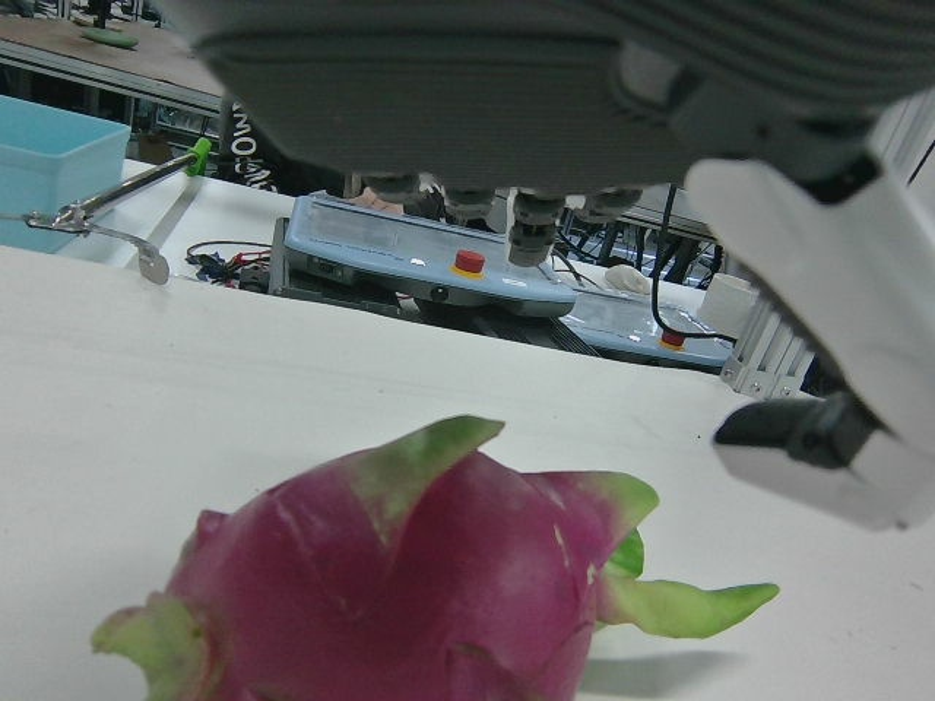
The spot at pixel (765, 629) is 0 mm above the table.
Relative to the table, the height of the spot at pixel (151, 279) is 0 mm.
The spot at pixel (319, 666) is 82 mm above the table.
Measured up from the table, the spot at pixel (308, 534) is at 98 mm.
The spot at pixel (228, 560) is 85 mm above the table.
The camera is 207 mm above the table.
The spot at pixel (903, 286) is 196 mm above the table.
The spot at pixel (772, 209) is 200 mm above the table.
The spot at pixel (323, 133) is 192 mm above the table.
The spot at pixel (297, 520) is 98 mm above the table.
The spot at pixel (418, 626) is 92 mm above the table.
